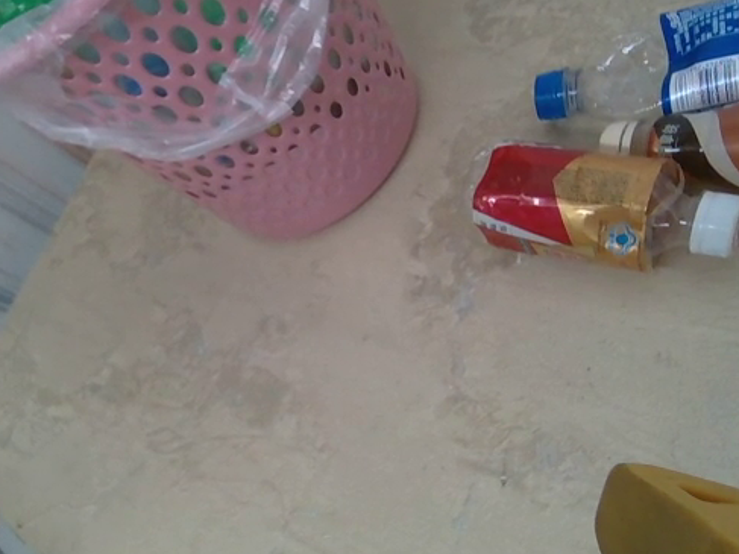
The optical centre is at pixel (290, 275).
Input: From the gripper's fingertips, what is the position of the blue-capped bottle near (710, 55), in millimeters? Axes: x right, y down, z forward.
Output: (221, -150, 219)
